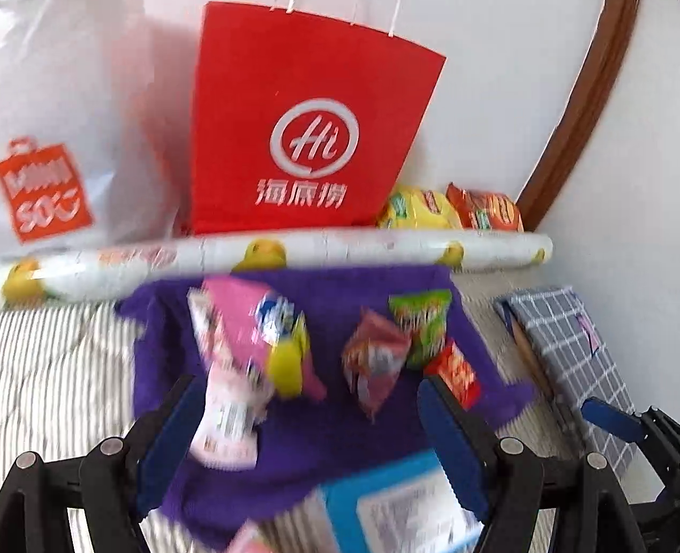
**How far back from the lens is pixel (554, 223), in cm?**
64.2 cm

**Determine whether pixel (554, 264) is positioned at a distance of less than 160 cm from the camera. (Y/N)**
Y

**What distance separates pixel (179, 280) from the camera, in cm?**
27.7 cm

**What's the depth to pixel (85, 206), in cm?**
21.6 cm

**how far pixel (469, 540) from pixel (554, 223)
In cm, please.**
69.7 cm

